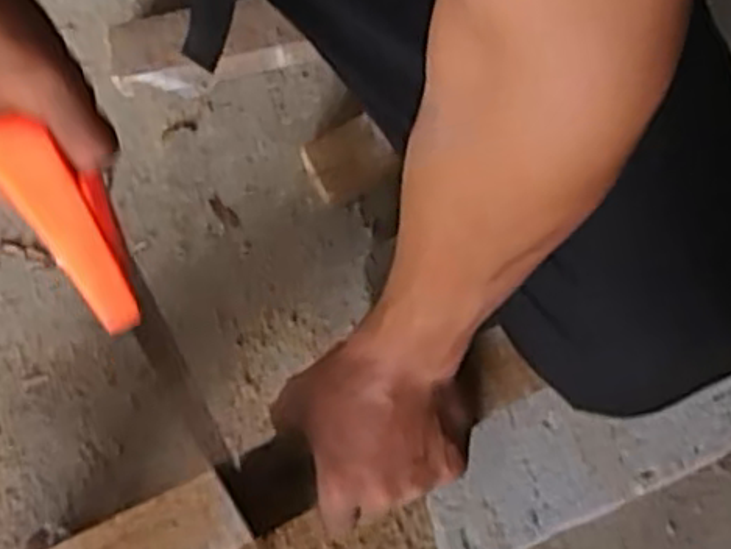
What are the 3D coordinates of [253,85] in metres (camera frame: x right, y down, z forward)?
(-0.082, -0.138, 0.667)

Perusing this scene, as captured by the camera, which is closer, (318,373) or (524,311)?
(524,311)

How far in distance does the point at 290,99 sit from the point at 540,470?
30.7 cm

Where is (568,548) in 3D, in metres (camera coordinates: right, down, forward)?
(0.135, 0.180, 0.634)

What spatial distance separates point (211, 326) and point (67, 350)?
0.099 metres

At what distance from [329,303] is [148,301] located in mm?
127

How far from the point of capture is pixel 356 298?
2.141 ft

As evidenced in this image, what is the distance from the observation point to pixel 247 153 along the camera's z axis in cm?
66.4

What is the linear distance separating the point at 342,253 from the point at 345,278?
0.018m

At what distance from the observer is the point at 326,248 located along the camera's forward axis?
2.154ft

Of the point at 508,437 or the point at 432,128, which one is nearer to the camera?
the point at 432,128

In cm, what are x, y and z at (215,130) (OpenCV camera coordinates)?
(-10.8, -10.4, 66.4)

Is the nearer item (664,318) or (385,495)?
(664,318)

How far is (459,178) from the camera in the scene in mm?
337

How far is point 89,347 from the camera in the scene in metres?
0.651

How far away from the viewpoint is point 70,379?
64.8cm

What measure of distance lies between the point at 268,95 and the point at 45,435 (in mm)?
280

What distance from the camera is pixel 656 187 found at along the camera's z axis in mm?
400

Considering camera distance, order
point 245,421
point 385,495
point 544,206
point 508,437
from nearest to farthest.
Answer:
point 544,206, point 385,495, point 508,437, point 245,421

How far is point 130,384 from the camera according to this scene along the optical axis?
648 millimetres

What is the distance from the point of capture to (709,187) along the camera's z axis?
0.408 m

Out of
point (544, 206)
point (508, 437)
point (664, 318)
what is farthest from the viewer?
point (508, 437)

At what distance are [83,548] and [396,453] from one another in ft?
0.590
